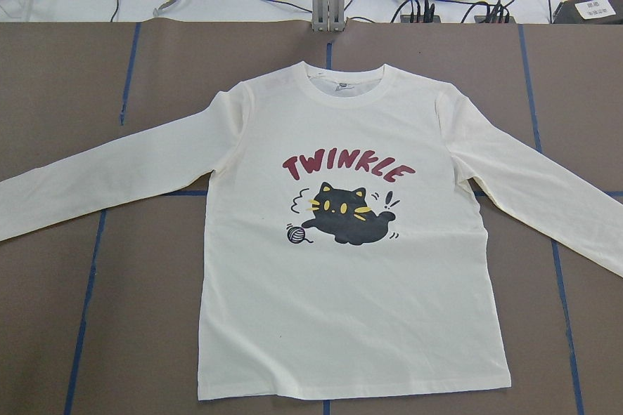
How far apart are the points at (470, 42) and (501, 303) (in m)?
0.563
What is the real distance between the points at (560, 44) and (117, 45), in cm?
92.2
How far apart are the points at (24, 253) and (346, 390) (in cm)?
60.1
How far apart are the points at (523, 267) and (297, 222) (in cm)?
40.0
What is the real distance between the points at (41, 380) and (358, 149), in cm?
66.0
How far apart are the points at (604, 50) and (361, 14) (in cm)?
54.4
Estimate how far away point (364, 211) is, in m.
0.887
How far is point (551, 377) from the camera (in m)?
0.788
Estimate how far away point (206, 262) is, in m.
0.849
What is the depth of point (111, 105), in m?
0.965
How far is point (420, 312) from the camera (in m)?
0.818
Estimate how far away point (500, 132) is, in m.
0.944
